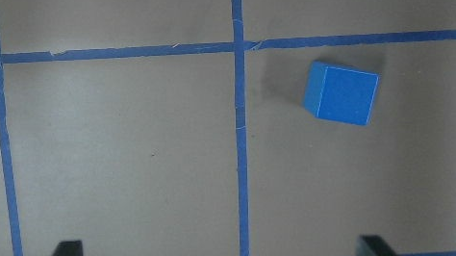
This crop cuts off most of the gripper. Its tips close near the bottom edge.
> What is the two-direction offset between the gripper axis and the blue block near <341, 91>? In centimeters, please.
12.8 centimeters to the right, 2.6 centimeters up.
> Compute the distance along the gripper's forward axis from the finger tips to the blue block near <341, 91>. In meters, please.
About 0.245 meters.
